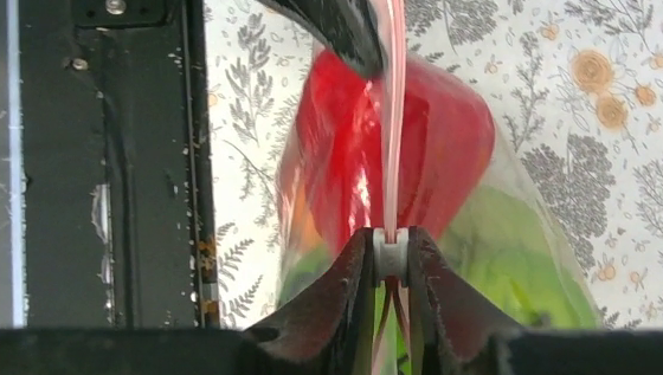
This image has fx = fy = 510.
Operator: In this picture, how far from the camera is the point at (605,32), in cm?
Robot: Somewhere near 43.9cm.
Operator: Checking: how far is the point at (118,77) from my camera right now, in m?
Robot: 0.427m or so.
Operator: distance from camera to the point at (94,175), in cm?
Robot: 41.6cm or so.
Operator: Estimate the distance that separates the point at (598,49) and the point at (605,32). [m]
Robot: Approximately 0.018m.
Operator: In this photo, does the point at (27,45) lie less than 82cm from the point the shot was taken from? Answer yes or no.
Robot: Yes.
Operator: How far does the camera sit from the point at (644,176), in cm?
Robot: I'd say 42.5cm.
